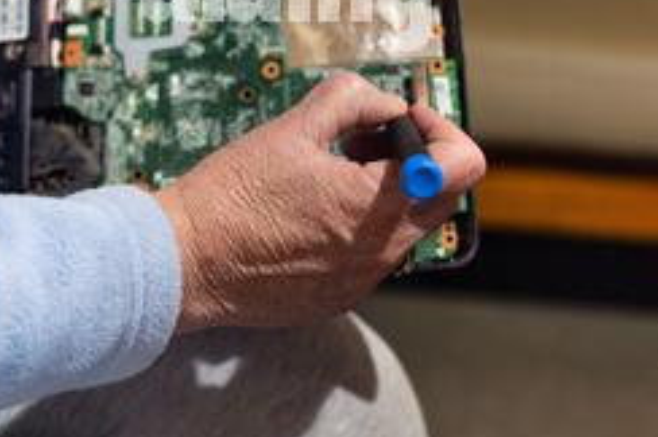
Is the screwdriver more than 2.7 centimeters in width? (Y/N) N
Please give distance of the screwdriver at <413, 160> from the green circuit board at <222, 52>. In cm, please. It comes to 17.0 centimeters.
